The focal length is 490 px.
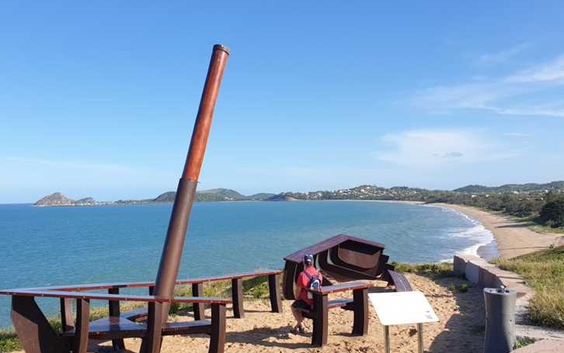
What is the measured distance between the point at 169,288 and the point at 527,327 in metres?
4.25

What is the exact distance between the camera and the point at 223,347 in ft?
18.3

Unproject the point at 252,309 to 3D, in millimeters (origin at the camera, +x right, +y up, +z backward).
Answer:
(-517, -2356, -8779)

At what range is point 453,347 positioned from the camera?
608cm

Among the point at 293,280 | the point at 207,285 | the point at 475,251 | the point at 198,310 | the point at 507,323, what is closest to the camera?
the point at 507,323

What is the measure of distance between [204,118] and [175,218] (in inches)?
49.6

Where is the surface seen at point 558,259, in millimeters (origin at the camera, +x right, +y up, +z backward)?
(7397, -2228, -13194)

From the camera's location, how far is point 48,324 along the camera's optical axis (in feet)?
17.0

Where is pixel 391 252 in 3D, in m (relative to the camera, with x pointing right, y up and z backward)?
(8.09, -5.61, -36.37)

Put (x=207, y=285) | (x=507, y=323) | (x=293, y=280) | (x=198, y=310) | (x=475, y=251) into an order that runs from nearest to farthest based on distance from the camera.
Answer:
(x=507, y=323) → (x=198, y=310) → (x=293, y=280) → (x=207, y=285) → (x=475, y=251)

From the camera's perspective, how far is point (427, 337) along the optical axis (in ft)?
21.5

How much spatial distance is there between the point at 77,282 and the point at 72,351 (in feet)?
85.7

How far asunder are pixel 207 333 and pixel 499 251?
32.5m

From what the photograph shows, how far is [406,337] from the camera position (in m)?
6.64

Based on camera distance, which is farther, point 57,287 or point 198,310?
point 198,310

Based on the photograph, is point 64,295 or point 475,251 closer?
point 64,295

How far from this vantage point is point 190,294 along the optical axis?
11.3 meters

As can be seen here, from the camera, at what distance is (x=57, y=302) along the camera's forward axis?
2070cm

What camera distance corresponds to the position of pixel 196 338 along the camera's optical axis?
22.3ft

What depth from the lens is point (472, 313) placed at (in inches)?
312

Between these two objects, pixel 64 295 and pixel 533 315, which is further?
pixel 533 315

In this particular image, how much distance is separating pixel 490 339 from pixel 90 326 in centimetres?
426

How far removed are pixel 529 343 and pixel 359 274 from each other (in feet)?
17.5
